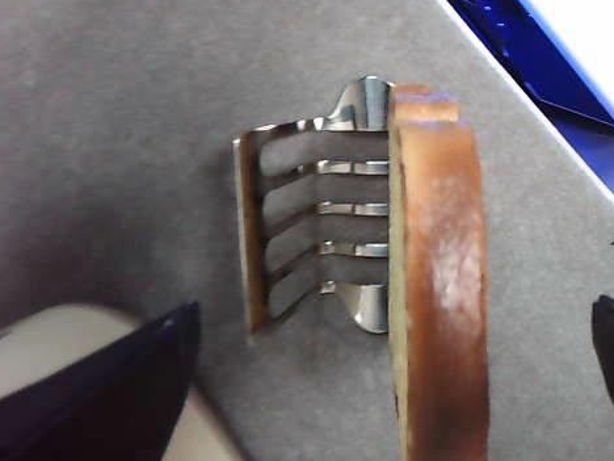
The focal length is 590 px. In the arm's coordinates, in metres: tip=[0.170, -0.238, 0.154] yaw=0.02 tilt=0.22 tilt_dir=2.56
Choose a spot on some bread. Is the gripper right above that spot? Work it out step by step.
Bread: pixel (441, 276)
Where the gripper would land: (401, 341)
Error right in the picture ≈ 0.008 m
Error up in the picture ≈ 0.015 m
Picture right, in the arm's axes = (cos(yaw), sin(yaw)) = (cos(0.02), sin(0.02)) = (1.000, 0.020)
Picture up, in the arm's axes = (-sin(yaw), cos(yaw)) = (-0.020, 1.000)
Move = error right * picture right + error up * picture up = 0.008 * (1.000, 0.020) + 0.015 * (-0.020, 1.000) = (0.008, 0.015) m
Goal = tip + move = (0.170, -0.238) + (0.008, 0.015) = (0.178, -0.223) m
Distance to move = sqrt(0.008^2 + 0.015^2) = 0.017 m
Lined up (within 0.02 m)? 0.017 < 0.02, so yes
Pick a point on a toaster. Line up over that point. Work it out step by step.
Toaster: pixel (46, 342)
Where the gripper would land: (401, 341)
Error right in the picture ≈ -0.160 m
Error up in the picture ≈ -0.053 m
Picture right, in the arm's axes = (cos(yaw), sin(yaw)) = (cos(0.02), sin(0.02)) = (1.000, 0.020)
Picture up, in the arm's axes = (-sin(yaw), cos(yaw)) = (-0.020, 1.000)
Move = error right * picture right + error up * picture up = -0.160 * (1.000, 0.020) + (-0.053) * (-0.020, 1.000) = (-0.159, -0.056) m
Goal = tip + move = (0.170, -0.238) + (-0.159, -0.056) = (0.011, -0.294) m
Distance to move = sqrt((-0.159)^2 + (-0.056)^2) = 0.169 m
Lined up to begin with (within 0.02 m)? 0.169 >= 0.02, so no
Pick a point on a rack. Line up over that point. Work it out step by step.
Rack: pixel (302, 210)
Where the gripper would land: (401, 341)
Error right in the picture ≈ -0.071 m
Error up in the picture ≈ -0.011 m, ignoring height (the point only appears above the landing spot because of the viewpoint)
Picture right, in the arm's axes = (cos(yaw), sin(yaw)) = (cos(0.02), sin(0.02)) = (1.000, 0.020)
Picture up, in the arm's axes = (-sin(yaw), cos(yaw)) = (-0.020, 1.000)
Move = error right * picture right + error up * picture up = -0.071 * (1.000, 0.020) + (-0.011) * (-0.020, 1.000) = (-0.071, -0.012) m
Goal = tip + move = (0.170, -0.238) + (-0.071, -0.012) = (0.099, -0.250) m
Distance to move = sqrt((-0.071)^2 + (-0.012)^2) = 0.072 m
Lined up to begin with (within 0.02 m)? 0.072 >= 0.02, so no
